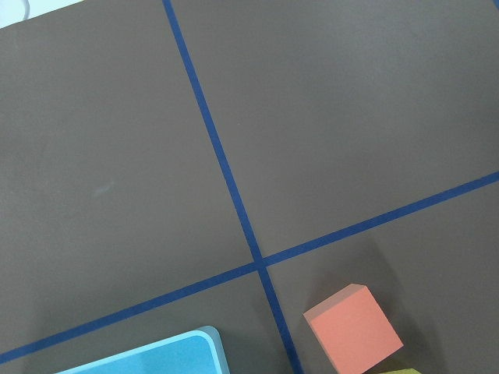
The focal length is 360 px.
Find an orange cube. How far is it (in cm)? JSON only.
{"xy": [352, 329], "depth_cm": 33.9}
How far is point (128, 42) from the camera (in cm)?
47.1
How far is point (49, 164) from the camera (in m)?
0.440
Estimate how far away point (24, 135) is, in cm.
44.9
